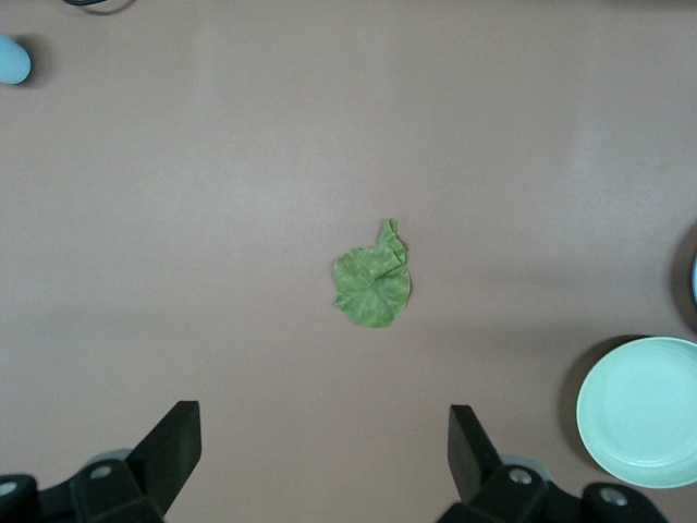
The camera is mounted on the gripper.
From where the picture was taken, the mint plate at (642, 412) is about 54.6 cm away.
From where the picture was taken, the surface at (9, 345) is about 64.4 cm away.
From where the picture was taken, the surface at (548, 211) is about 55.3 cm away.
